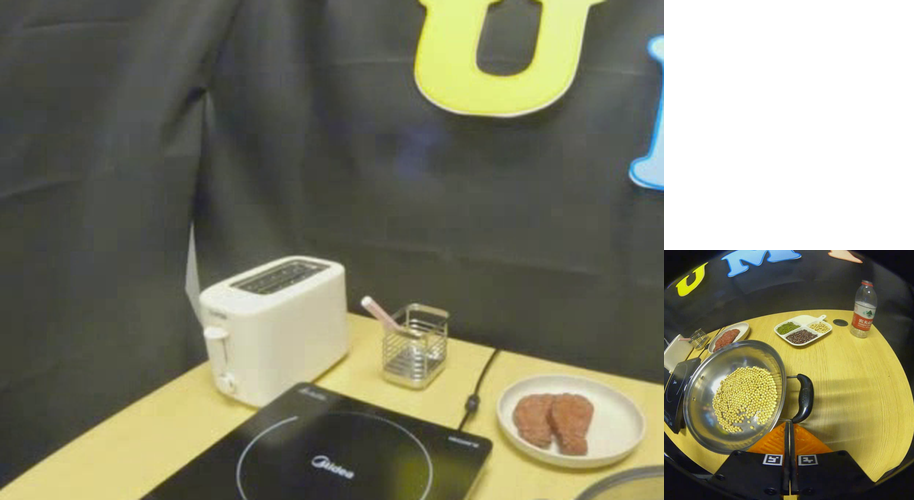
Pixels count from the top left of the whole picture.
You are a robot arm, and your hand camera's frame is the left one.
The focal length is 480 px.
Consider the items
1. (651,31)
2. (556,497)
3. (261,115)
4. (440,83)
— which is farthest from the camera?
(261,115)

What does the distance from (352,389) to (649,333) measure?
0.53 meters

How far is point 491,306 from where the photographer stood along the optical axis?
0.83m

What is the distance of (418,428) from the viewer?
521mm

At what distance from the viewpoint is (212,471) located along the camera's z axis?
1.497ft

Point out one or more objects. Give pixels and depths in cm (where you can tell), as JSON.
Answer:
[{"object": "wire holder", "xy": [416, 344]}, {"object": "cooktop", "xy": [305, 487], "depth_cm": 42.9}, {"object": "white toaster", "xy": [273, 322], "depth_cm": 63.6}]

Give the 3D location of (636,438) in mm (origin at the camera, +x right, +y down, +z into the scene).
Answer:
(380, 280, 463)

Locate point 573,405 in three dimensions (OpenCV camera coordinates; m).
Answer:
(0.329, 0.248, 0.556)

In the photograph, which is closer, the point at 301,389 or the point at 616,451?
the point at 616,451

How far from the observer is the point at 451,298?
87.0cm

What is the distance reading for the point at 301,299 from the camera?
0.68m

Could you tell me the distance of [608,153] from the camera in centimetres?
65.4

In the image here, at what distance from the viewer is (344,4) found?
35.06 inches

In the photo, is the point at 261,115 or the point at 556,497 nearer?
the point at 556,497

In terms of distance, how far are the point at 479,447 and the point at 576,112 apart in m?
0.61

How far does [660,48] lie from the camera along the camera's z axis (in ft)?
1.86

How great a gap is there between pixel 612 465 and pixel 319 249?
74.6cm

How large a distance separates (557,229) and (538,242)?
1.66 inches
